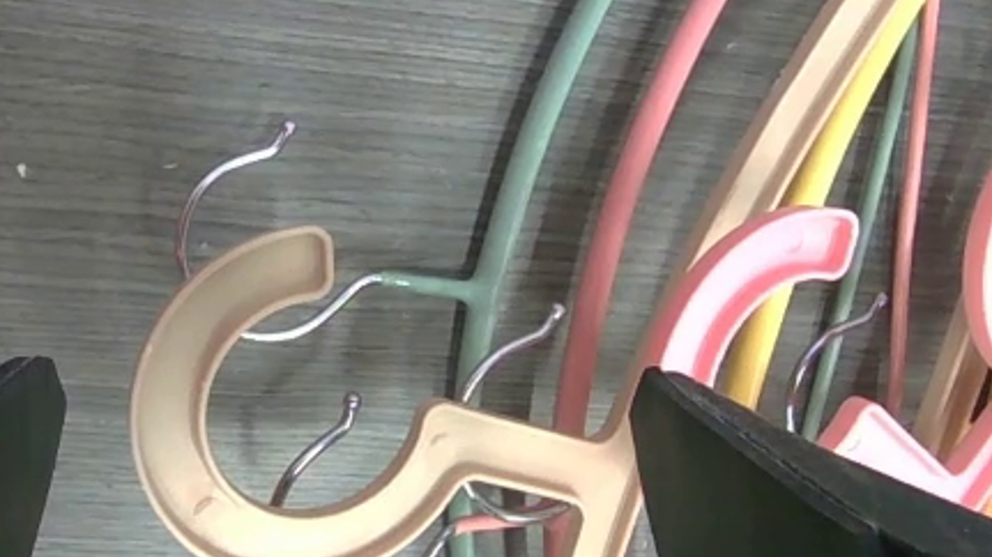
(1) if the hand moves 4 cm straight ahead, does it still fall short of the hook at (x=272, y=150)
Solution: yep
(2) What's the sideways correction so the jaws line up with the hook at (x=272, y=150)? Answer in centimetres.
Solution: left by 1.9 cm
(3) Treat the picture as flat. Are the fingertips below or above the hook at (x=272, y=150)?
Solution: below
